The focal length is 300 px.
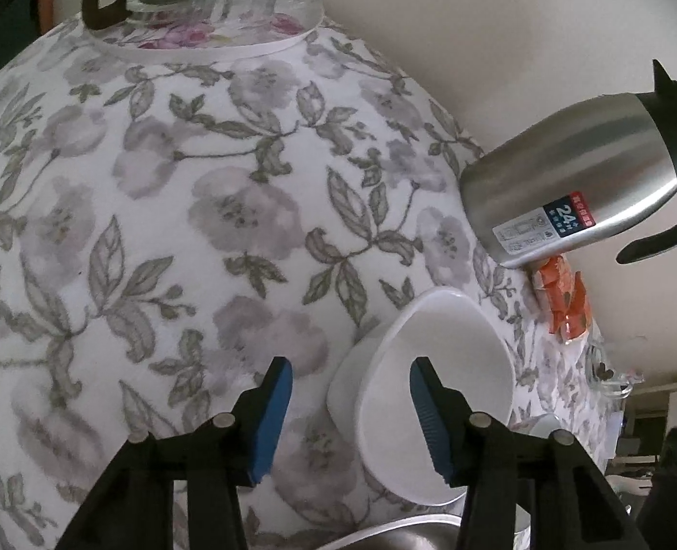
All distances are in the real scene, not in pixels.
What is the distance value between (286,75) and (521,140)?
0.719 ft

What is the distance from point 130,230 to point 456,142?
32.8 cm

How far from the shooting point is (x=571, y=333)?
0.284 metres

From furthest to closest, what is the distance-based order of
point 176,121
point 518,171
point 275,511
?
1. point 518,171
2. point 176,121
3. point 275,511

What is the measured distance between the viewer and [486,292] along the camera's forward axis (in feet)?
0.842

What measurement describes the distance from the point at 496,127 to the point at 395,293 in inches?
11.32

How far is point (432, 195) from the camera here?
0.255 metres

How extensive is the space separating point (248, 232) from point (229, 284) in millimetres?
34

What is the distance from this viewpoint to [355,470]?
162 millimetres

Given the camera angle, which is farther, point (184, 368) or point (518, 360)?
point (518, 360)

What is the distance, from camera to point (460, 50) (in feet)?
0.857

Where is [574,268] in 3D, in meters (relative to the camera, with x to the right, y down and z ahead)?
(0.415, -0.018, 0.401)

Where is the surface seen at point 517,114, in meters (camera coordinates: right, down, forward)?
(0.225, -0.209, 0.287)

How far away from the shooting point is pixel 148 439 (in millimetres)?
62

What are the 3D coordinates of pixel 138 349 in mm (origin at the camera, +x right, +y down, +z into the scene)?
(-108, 38, 129)

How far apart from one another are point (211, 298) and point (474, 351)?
0.537 feet

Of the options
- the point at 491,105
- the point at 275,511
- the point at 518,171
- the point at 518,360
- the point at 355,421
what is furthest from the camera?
the point at 491,105

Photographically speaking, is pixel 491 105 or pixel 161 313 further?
pixel 491 105

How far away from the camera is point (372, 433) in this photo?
0.171 m

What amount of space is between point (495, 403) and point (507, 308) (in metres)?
0.140

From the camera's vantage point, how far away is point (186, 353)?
0.140 m

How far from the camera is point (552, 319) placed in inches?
11.17

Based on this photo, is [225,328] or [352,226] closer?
[225,328]
